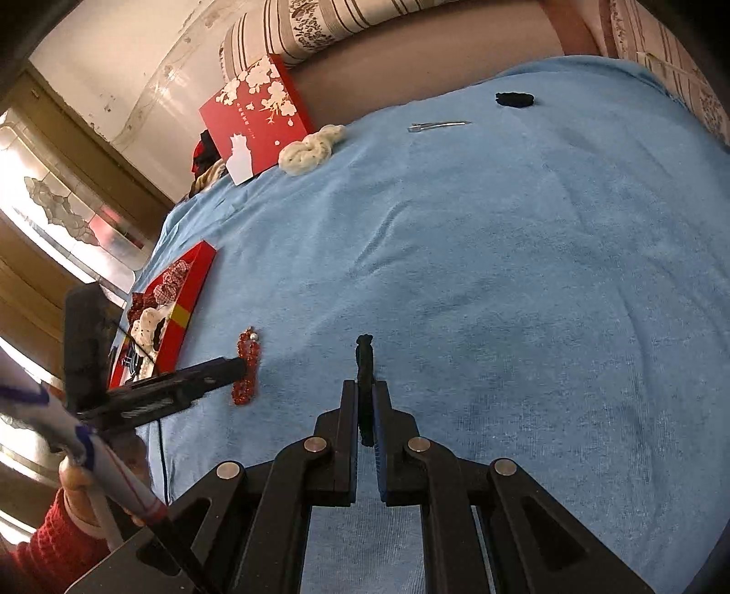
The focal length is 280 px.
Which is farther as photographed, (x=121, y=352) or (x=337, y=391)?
(x=121, y=352)

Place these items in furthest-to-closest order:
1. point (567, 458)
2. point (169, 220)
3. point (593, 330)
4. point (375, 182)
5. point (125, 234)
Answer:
1. point (125, 234)
2. point (169, 220)
3. point (375, 182)
4. point (593, 330)
5. point (567, 458)

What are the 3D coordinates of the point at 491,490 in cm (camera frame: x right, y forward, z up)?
(3.4, 5.7, -4.5)

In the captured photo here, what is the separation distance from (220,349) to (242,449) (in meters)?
0.124

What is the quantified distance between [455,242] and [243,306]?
0.741 ft

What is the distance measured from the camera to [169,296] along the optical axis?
15.53 inches

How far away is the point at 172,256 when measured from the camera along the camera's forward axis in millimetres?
597

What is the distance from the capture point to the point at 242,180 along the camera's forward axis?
556 millimetres

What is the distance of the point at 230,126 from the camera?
46.2 centimetres

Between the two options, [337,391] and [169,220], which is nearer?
[337,391]

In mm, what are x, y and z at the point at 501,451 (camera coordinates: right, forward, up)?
(68, 111, -65)

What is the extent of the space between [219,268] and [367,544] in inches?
15.21

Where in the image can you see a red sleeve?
[63, 518]

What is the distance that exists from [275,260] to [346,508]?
0.850 ft

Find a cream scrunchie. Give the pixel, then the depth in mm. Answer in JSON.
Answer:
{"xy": [310, 149], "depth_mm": 392}

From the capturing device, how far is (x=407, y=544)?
10.7 centimetres

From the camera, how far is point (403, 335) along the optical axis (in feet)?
0.580

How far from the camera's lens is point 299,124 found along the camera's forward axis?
0.436 metres

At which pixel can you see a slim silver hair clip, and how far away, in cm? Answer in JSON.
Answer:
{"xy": [437, 125], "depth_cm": 28.8}

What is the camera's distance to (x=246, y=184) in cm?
55.4
